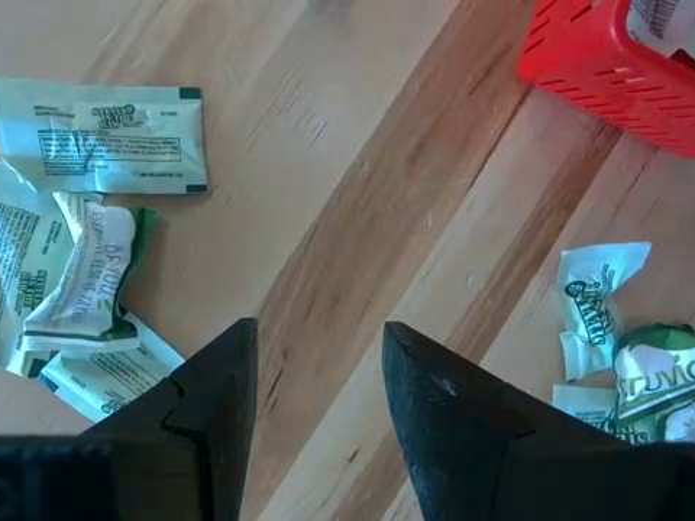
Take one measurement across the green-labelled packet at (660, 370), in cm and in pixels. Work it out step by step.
True size ≈ 3.6 cm
Opposite edges: (644, 327), (673, 406)
Apparent size = √((673 − 644)² + (406 − 327)²) = 84 px
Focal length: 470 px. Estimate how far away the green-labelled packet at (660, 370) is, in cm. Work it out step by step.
Depth = focal length × true size / apparent size = 470 × 3.6 / 84 = 20.1 cm
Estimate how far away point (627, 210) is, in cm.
19.6
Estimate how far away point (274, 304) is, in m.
0.17
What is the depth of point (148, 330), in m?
0.15
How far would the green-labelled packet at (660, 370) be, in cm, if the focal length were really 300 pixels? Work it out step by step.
Depth = focal length × true size / apparent size = 300 × 3.6 / 84 = 12.9 cm
